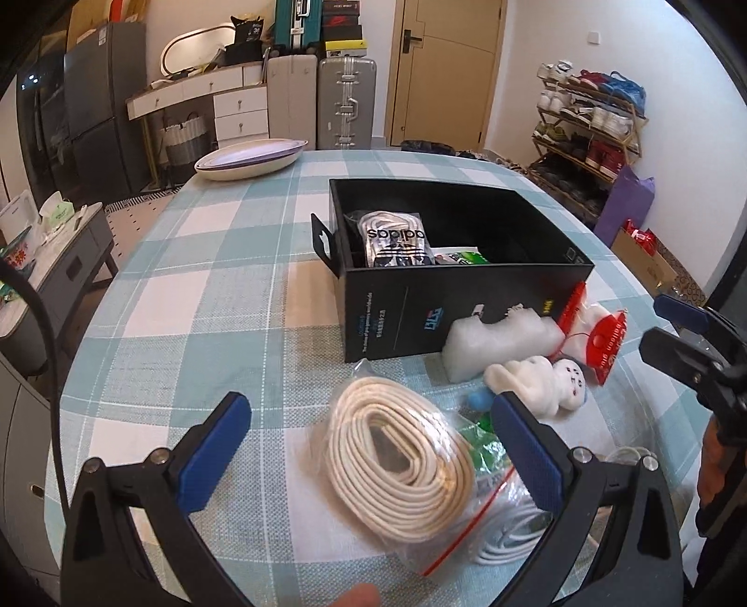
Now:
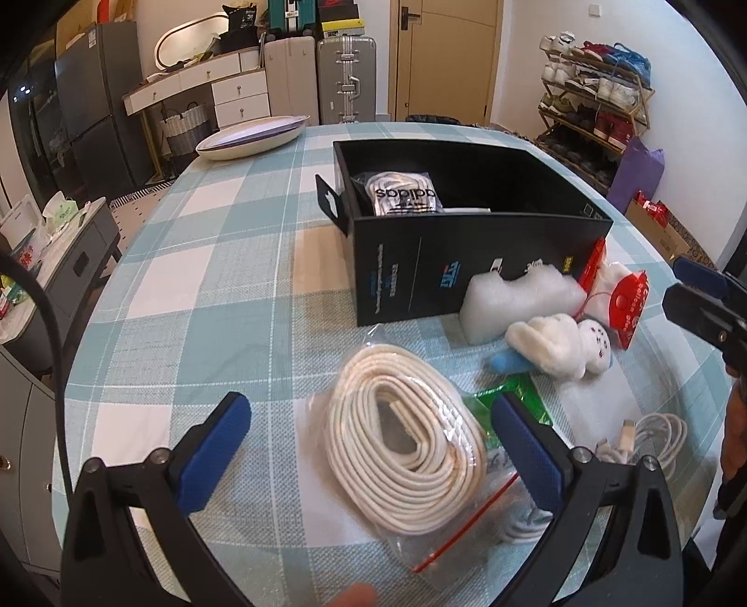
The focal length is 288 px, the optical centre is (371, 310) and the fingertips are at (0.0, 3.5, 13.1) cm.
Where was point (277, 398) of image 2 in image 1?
[268, 426]
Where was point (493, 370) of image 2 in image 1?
[471, 407]
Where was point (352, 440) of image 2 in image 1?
[350, 461]
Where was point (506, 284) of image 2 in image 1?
[486, 327]
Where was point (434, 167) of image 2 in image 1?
[425, 205]
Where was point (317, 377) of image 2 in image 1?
[307, 409]
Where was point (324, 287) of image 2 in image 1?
[315, 322]
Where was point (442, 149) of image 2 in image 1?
[434, 189]
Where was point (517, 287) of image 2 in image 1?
[497, 330]
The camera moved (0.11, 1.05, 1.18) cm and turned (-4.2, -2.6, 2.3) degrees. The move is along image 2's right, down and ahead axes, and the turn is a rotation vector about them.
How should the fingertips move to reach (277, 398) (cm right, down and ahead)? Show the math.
Same point in image 1: (268, 426)
Lens distortion: too large to triangulate
Estimated depth: about 14.2 cm
Right of the camera: about -5.0 cm
Down from the camera: about 4.6 cm
From the fingertips = (right, down, depth) - fingertips = (-5.0, 4.6, 14.2) - (0.0, 3.5, 13.1) = (-5.0, 1.1, 1.1) cm
Between the fingers? maybe
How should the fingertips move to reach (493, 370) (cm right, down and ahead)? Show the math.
Same point in image 1: (471, 407)
Lens distortion: too large to triangulate
Estimated depth: about 14.2 cm
Right of the camera: about 6.6 cm
Down from the camera: about 3.2 cm
From the fingertips = (right, down, depth) - fingertips = (6.6, 3.2, 14.2) - (0.0, 3.5, 13.1) = (6.6, -0.3, 1.1) cm
Between the fingers? no
